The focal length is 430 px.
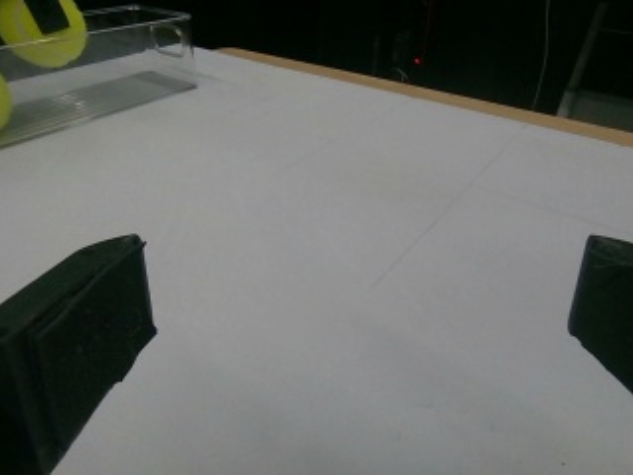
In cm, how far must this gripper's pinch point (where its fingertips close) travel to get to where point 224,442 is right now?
8.9

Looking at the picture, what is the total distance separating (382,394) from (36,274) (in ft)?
0.611

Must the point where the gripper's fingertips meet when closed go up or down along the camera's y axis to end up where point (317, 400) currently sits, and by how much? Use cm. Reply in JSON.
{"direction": "down", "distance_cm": 5.7}

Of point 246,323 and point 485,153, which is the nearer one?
point 246,323

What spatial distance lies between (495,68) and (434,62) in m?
0.273

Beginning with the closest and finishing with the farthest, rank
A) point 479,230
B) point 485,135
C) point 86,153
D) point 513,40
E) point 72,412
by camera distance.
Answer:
point 72,412 → point 479,230 → point 86,153 → point 485,135 → point 513,40

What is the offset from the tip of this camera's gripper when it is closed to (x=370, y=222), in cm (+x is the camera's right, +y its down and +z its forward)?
(2.3, -1.6, 15.3)

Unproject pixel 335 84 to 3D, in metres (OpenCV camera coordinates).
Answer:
(0.022, -0.177, 0.495)

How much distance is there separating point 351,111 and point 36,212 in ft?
0.920

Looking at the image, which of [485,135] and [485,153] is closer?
[485,153]

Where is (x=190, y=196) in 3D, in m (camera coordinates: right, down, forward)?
(-0.084, -0.027, 0.289)

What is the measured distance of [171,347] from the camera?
0.187m

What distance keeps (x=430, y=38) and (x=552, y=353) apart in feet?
5.827

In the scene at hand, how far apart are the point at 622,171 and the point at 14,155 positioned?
1.546ft

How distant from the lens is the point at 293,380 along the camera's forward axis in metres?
0.174

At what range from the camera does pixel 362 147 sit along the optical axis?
354 mm

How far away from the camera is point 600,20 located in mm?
1304

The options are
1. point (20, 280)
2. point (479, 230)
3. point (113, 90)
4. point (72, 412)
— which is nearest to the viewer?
point (72, 412)

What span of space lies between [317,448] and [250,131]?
29.1 cm

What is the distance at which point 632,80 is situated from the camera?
4.377 ft

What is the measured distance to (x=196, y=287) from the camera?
0.217m

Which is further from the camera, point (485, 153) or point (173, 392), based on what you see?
point (485, 153)

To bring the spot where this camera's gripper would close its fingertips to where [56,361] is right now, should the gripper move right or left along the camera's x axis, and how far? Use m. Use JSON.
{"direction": "left", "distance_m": 0.048}

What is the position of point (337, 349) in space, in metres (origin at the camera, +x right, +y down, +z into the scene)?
(0.009, 0.048, 0.186)

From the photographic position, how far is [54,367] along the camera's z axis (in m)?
0.061

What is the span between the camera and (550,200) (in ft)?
0.946

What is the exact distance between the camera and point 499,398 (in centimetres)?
16.7
